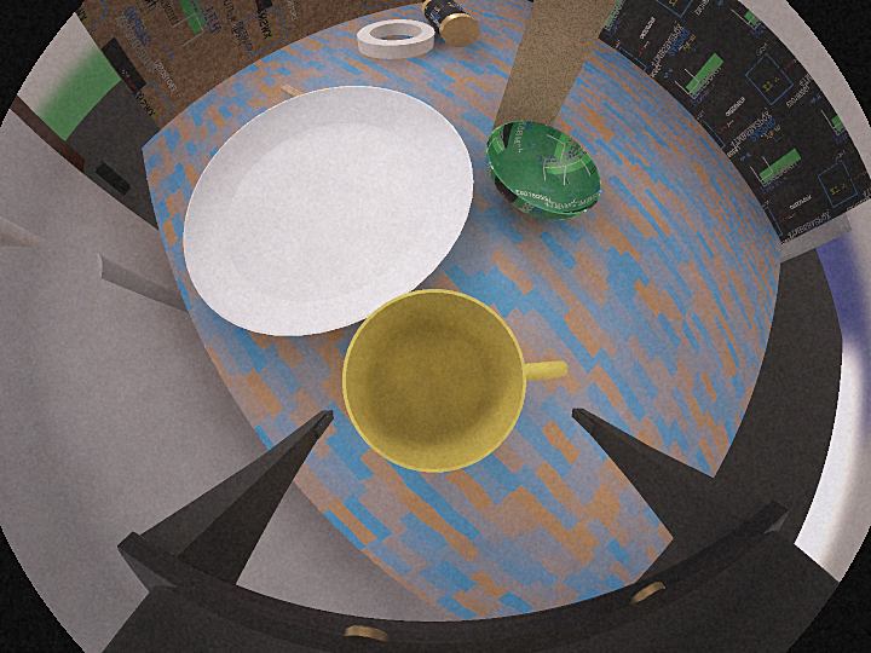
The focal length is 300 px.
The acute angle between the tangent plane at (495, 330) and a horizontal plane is 89 degrees.
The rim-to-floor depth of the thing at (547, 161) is 1.4 inches.
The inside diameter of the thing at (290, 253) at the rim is 10.1 inches.
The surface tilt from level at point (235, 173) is 33 degrees.
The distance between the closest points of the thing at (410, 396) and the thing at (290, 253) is 0.4 inches.
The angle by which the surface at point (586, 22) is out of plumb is 0 degrees.
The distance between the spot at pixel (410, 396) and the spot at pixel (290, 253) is 6.0 inches.
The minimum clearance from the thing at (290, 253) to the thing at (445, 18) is 7.5 inches.
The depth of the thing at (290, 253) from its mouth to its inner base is 1.2 inches.
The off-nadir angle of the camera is 11 degrees.
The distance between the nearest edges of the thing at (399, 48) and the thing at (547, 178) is 8.7 inches.
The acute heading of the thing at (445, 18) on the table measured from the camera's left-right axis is 75 degrees.
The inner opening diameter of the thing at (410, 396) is 3.5 inches.
